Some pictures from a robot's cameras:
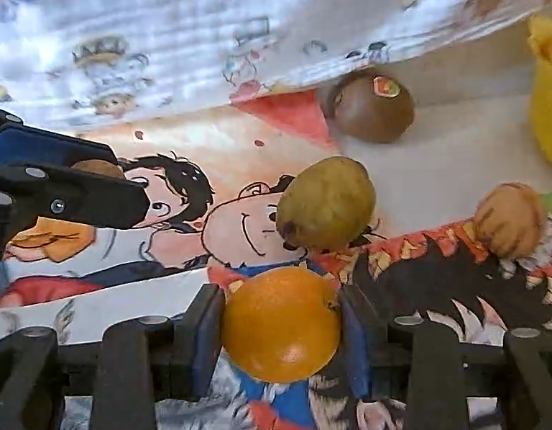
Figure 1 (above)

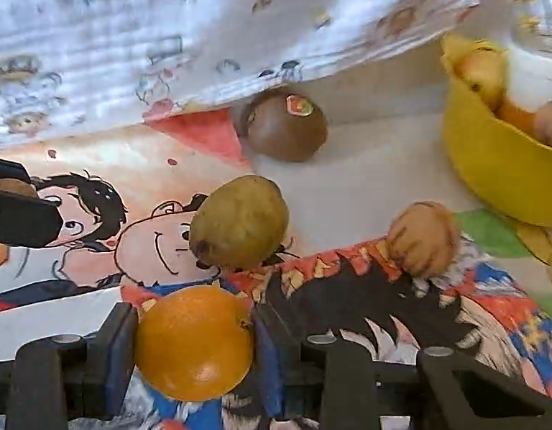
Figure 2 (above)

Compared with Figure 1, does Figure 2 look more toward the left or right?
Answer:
right
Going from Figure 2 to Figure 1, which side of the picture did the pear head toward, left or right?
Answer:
right
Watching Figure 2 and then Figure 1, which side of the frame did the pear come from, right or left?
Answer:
left
